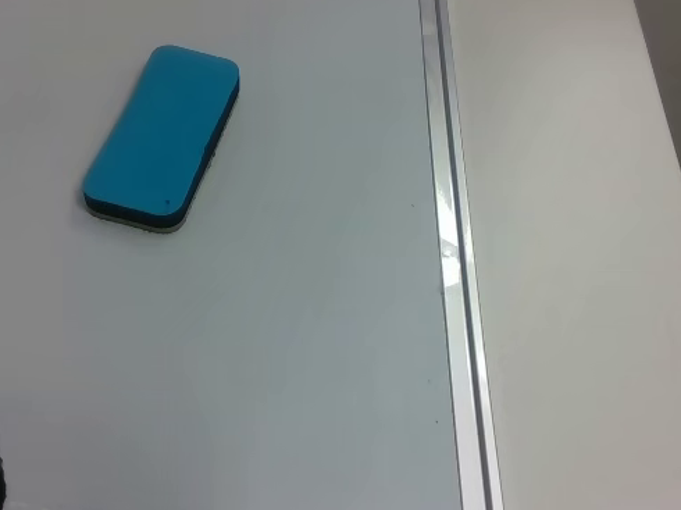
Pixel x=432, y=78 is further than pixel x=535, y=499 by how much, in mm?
141 millimetres.
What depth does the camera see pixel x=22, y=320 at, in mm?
382 millimetres.
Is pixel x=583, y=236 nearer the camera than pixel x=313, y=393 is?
No.
